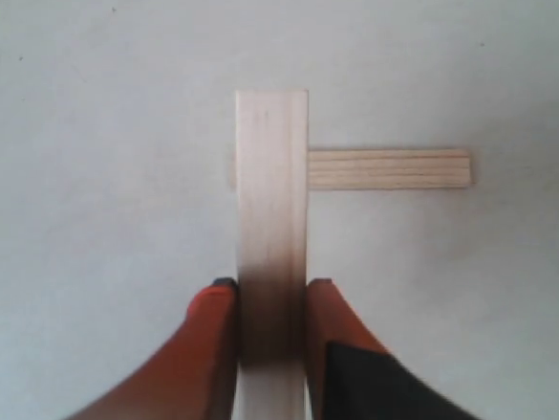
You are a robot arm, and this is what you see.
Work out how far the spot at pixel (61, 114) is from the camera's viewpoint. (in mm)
210
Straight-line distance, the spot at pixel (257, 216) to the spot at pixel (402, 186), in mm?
120
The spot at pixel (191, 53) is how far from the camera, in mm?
217
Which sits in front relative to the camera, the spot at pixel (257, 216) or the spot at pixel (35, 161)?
spot at pixel (257, 216)
